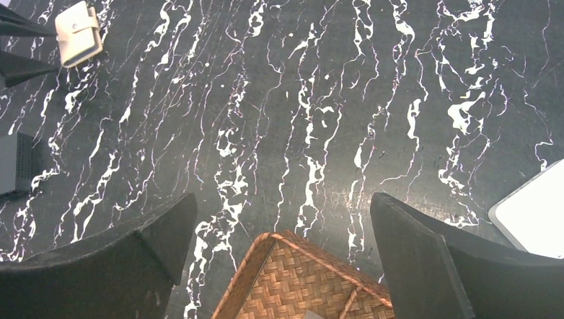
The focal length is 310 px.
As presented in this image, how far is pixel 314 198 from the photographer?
39.4 cm

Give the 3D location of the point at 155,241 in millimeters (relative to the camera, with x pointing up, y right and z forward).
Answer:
(-27, -42, 103)

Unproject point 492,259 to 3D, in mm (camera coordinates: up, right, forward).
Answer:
(-21, 43, 63)

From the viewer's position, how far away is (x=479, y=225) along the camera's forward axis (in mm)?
339

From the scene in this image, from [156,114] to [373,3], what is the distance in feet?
1.184

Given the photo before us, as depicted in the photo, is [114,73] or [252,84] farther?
[114,73]

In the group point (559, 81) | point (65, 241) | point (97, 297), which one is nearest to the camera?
point (97, 297)

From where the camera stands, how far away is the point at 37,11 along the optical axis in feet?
2.034

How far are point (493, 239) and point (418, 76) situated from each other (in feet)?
0.689

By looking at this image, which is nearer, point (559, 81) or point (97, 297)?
point (97, 297)

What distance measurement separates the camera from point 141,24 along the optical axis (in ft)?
1.773

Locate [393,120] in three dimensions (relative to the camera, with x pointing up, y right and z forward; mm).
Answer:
(49, 140, 390)

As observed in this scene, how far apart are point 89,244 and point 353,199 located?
327mm

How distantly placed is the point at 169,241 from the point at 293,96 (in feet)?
1.128

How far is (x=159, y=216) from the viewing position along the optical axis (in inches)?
4.32

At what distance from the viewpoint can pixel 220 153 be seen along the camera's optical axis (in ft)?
1.452

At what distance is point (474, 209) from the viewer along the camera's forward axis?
0.344 metres

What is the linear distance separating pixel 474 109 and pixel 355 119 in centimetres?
13.9

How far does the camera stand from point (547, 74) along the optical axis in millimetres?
356

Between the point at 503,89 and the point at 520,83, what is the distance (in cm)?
1.9

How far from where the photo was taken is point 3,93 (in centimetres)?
58.9

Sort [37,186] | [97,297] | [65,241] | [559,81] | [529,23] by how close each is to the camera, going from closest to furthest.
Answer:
[97,297], [559,81], [529,23], [65,241], [37,186]

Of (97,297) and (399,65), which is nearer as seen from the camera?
(97,297)
